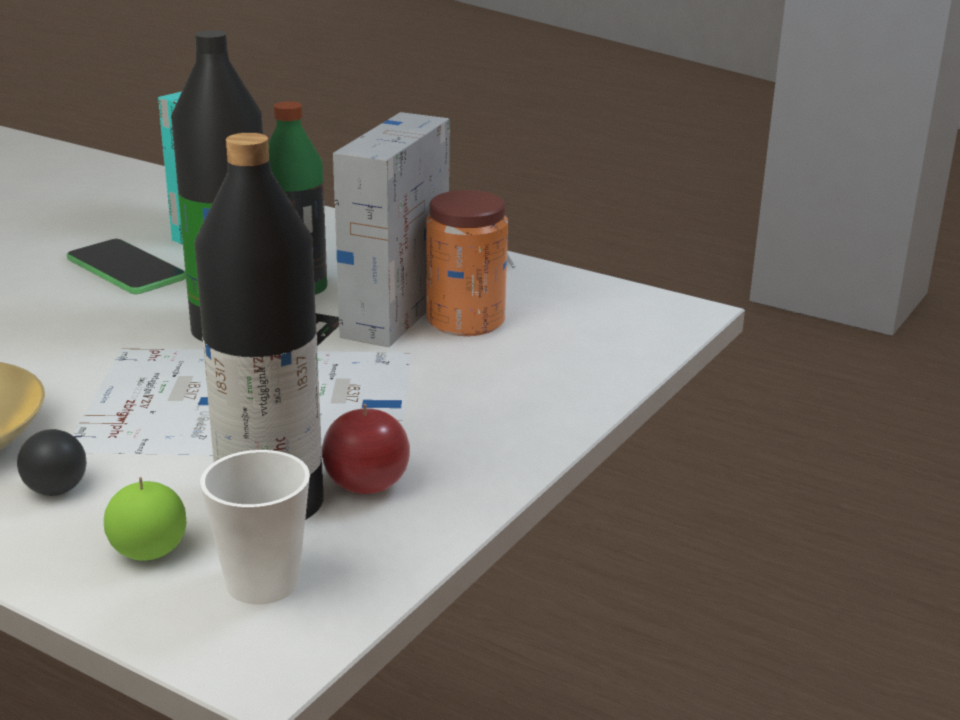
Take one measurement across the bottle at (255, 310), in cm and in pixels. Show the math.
Actual span ≈ 24.4 cm
Edge pixels: (248, 133), (262, 449)
Span in pixels = sqrt((262 - 248)^2 + (449 - 133)^2) = 316 px
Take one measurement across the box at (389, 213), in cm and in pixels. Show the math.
Actual span ≈ 24.0 cm
Edge pixels: (387, 346), (391, 118)
Span in pixels = sqrt((391 - 387)^2 + (346 - 118)^2) = 228 px
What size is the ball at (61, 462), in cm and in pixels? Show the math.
Actual span ≈ 5.4 cm
Edge pixels: (17, 462), (86, 462)
Span in pixels = 86 - 17 = 69 px
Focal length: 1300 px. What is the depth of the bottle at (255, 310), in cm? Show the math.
Distance = focal length * actual span / span in pixels = 1300 * 24.4 / 316 = 100.4 cm
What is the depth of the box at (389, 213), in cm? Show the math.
Distance = focal length * actual span / span in pixels = 1300 * 24.0 / 228 = 136.8 cm
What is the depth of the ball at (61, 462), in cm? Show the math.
Distance = focal length * actual span / span in pixels = 1300 * 5.4 / 69 = 101.7 cm
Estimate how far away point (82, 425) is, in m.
1.192
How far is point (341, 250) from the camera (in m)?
1.320
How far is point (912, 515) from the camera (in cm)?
227.2
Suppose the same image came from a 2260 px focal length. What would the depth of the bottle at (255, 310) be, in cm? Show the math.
Distance = focal length * actual span / span in pixels = 2260 * 24.4 / 316 = 174.5 cm
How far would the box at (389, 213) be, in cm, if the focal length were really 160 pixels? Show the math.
Distance = focal length * actual span / span in pixels = 160 * 24.0 / 228 = 16.8 cm
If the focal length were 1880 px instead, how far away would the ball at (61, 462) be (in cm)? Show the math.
Distance = focal length * actual span / span in pixels = 1880 * 5.4 / 69 = 147.1 cm
